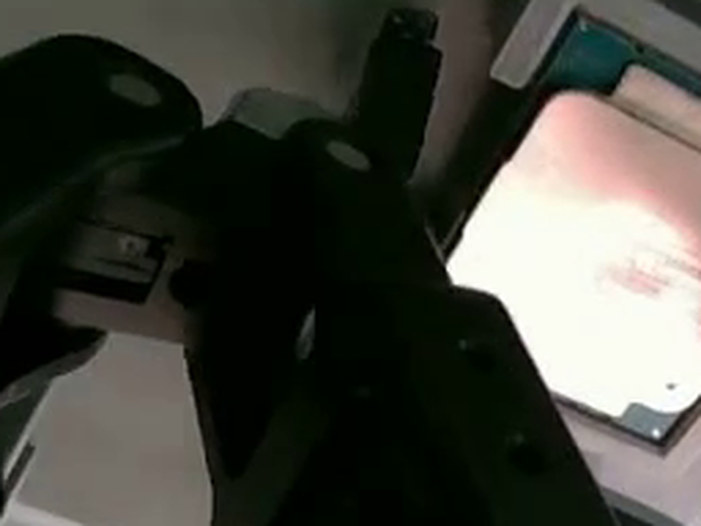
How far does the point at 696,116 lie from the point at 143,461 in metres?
0.115

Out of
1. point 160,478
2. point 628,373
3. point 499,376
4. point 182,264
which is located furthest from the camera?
point 160,478

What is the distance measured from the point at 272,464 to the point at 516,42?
6.1 cm

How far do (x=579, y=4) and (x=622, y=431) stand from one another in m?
0.068

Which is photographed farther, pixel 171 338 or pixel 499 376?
pixel 171 338

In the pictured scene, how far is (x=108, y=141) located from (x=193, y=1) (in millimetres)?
55

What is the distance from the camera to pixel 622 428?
0.162 m

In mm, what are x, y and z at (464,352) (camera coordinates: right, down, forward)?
(9, 7, 88)

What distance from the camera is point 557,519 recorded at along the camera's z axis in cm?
7.3

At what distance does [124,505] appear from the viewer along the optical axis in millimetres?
204

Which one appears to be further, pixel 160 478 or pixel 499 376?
pixel 160 478

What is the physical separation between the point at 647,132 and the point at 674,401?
0.045m

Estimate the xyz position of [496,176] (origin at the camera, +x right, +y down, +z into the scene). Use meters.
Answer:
(0.019, -0.011, 0.139)

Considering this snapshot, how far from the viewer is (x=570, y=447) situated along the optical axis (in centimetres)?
8.1

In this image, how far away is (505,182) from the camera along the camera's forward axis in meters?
0.140

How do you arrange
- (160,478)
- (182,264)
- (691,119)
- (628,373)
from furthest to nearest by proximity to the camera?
(160,478)
(628,373)
(691,119)
(182,264)

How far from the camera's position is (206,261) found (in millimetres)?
107

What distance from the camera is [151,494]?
0.660ft

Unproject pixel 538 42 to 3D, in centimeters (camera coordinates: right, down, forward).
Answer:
(2.3, -2.7, 13.1)

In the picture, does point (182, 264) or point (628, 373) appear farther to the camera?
point (628, 373)

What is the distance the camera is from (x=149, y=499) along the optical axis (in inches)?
7.95

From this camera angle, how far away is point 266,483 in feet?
0.330

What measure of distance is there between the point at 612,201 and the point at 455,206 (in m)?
0.024
